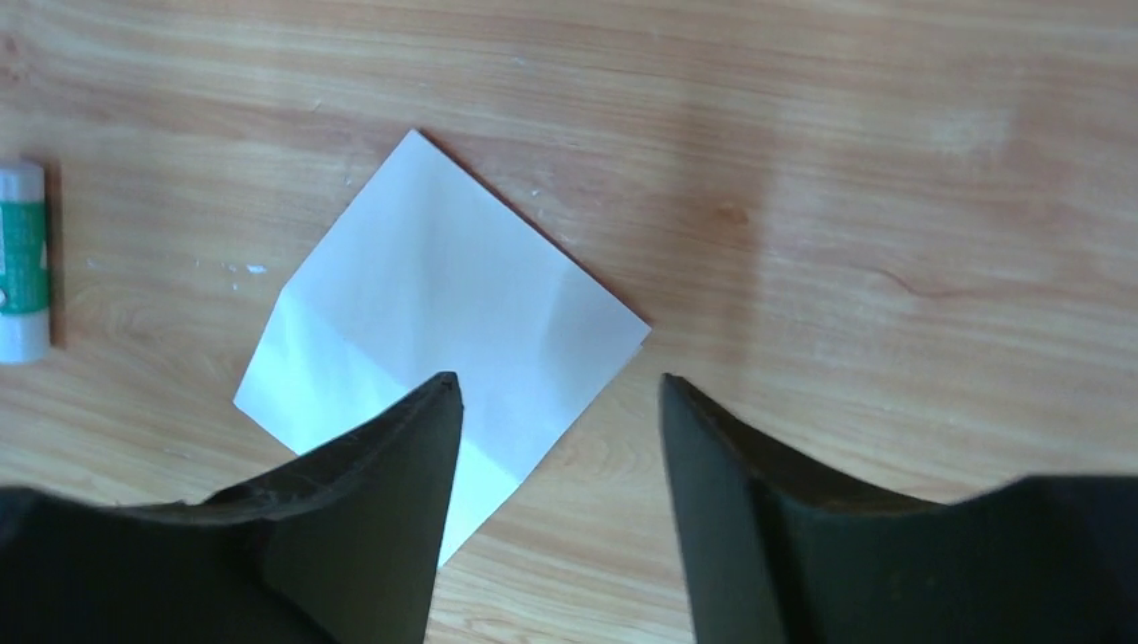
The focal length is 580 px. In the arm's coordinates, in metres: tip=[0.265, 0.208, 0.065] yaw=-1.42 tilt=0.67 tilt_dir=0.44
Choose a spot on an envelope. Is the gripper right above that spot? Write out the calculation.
Envelope: pixel (432, 289)
Spot straight below the gripper: (581, 335)
Offset right in the picture ~ -0.053 m
Offset up in the picture ~ 0.014 m
Picture right, in the arm's axes = (cos(yaw), sin(yaw)) = (cos(-1.42), sin(-1.42)) = (0.150, -0.989)
Picture up, in the arm's axes = (-sin(yaw), cos(yaw)) = (0.989, 0.150)
Move = offset right * picture right + offset up * picture up = -0.053 * (0.150, -0.989) + 0.014 * (0.989, 0.150) = (0.006, 0.055) m
Target = tip + move = (0.265, 0.208) + (0.006, 0.055) = (0.271, 0.263) m
Distance to move = sqrt(0.006**2 + 0.055**2) = 0.055 m
Lined up (within 0.02 m)? 0.055 >= 0.02, so no
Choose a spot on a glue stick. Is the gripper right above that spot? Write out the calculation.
Glue stick: pixel (30, 315)
Spot straight below the gripper: (581, 335)
Offset right in the picture ~ -0.230 m
Offset up in the picture ~ 0.000 m
Picture right, in the arm's axes = (cos(yaw), sin(yaw)) = (cos(-1.42), sin(-1.42)) = (0.150, -0.989)
Picture up, in the arm's axes = (-sin(yaw), cos(yaw)) = (0.989, 0.150)
Move = offset right * picture right + offset up * picture up = -0.230 * (0.150, -0.989) + 0.000 * (0.989, 0.150) = (-0.035, 0.227) m
Target = tip + move = (0.265, 0.208) + (-0.035, 0.227) = (0.230, 0.435) m
Distance to move = sqrt((-0.035)**2 + 0.227**2) = 0.230 m
Lined up (within 0.02 m)? 0.230 >= 0.02, so no
